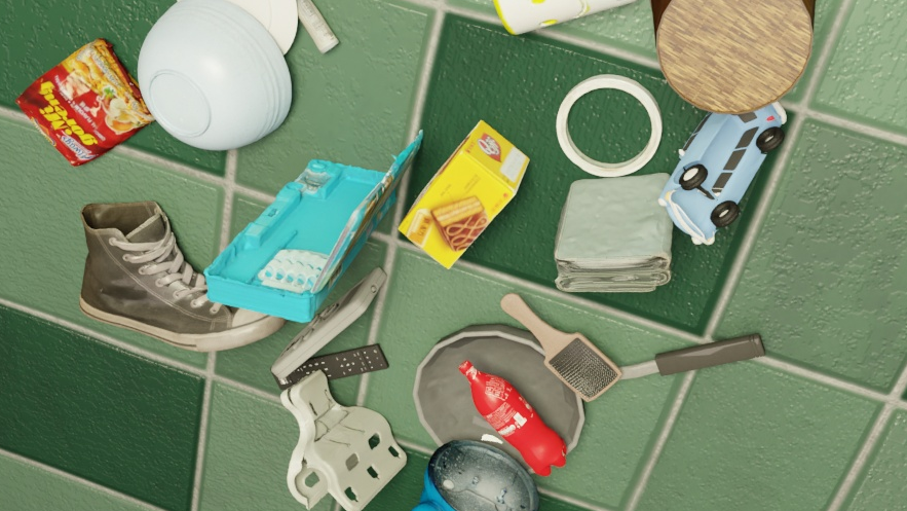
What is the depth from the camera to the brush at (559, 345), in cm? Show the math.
Opposite edges: (503, 297), (607, 390)
Physical size across the line of sight ≈ 13.3 cm
Size in the image = √((607 - 503)² + (390 - 297)²) = 140 px
Focal length ≈ 940 px
Distance from the camera = focal length · physical size / size in the image = 940 · 13.3 / 140 = 89.3 cm
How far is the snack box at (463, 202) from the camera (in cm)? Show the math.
Opposite edges: (509, 141), (420, 248)
Physical size across the line of sight ≈ 12.7 cm
Size in the image = √((509 - 420)² + (248 - 141)²) = 139 px
Distance from the camera = focal length · physical size / size in the image = 940 · 12.7 / 139 = 85.9 cm
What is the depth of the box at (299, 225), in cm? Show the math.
Opposite edges: (421, 130), (253, 311)
Physical size across the line of sight ≈ 21.4 cm
Size in the image = √((421 - 253)² + (311 - 130)²) = 247 px
Distance from the camera = focal length · physical size / size in the image = 940 · 21.4 / 247 = 81.4 cm
